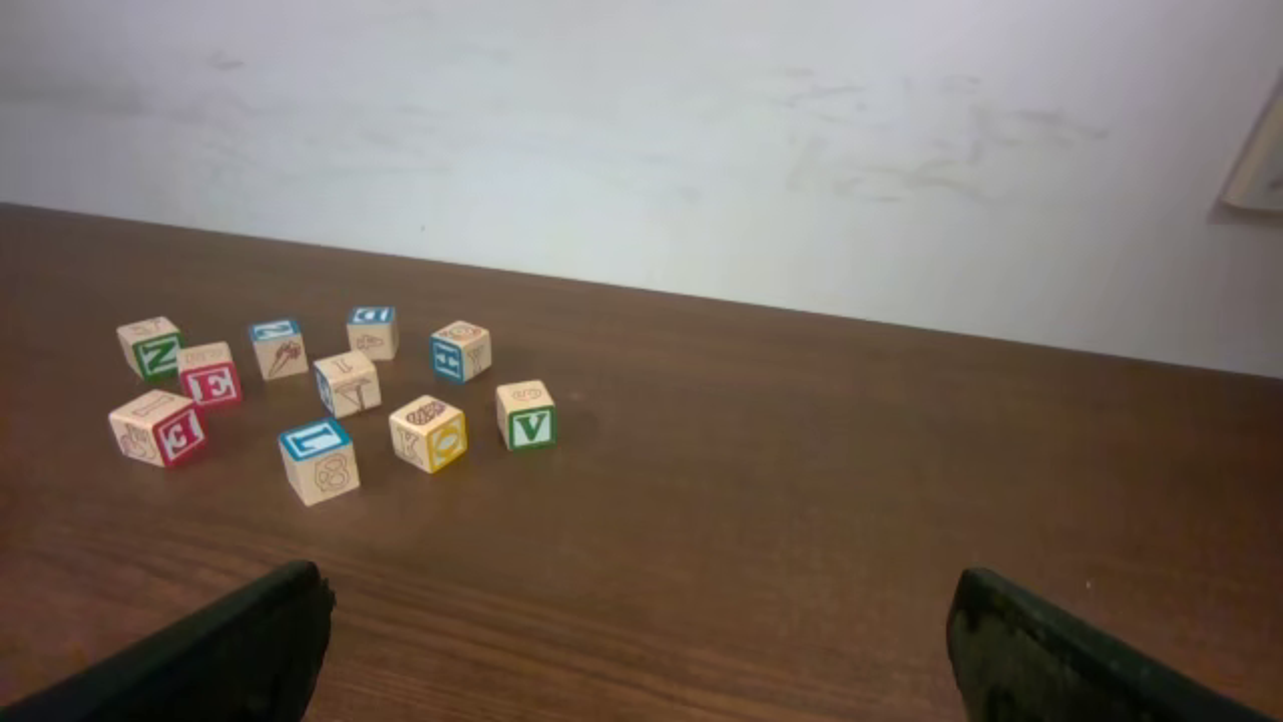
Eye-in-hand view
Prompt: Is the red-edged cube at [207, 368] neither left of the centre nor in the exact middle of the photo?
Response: No

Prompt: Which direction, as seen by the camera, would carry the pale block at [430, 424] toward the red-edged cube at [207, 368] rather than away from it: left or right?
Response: Left

